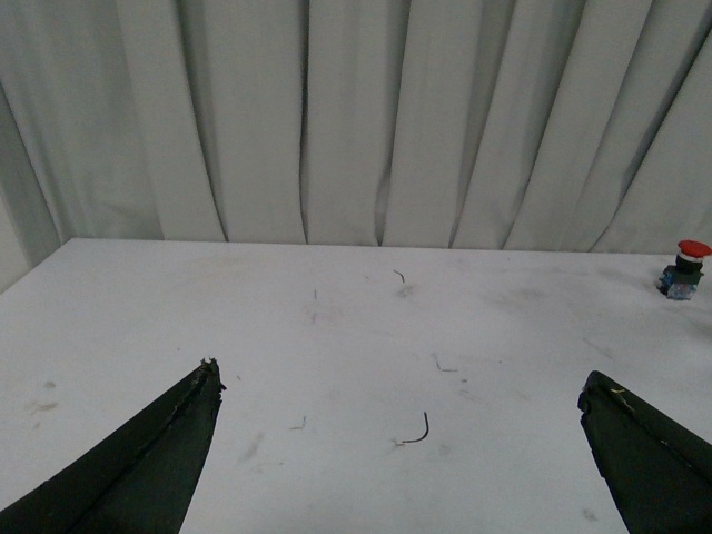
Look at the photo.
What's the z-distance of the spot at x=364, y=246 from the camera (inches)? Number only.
27.7
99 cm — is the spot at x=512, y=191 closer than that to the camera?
yes
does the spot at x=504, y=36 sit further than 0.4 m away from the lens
yes
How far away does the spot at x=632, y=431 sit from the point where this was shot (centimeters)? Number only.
8.3
